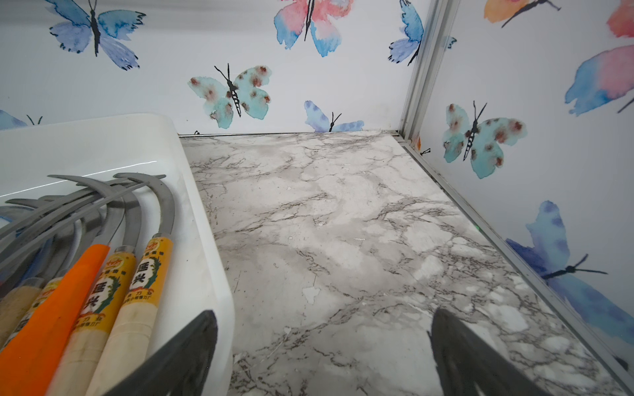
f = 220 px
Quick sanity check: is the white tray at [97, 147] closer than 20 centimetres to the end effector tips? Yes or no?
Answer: no
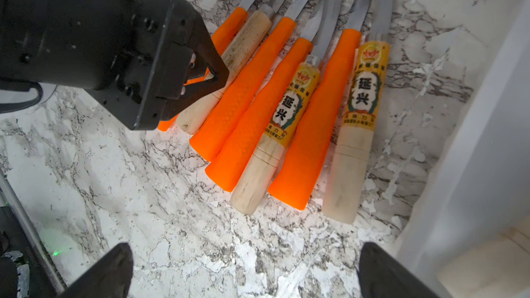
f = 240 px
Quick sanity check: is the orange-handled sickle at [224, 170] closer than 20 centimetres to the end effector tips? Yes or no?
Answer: yes
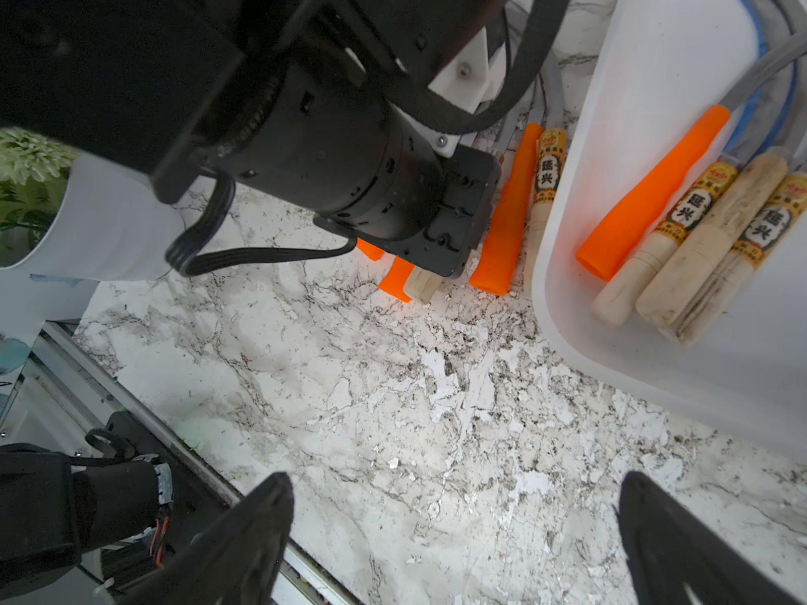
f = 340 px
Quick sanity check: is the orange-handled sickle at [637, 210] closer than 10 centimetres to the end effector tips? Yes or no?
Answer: no
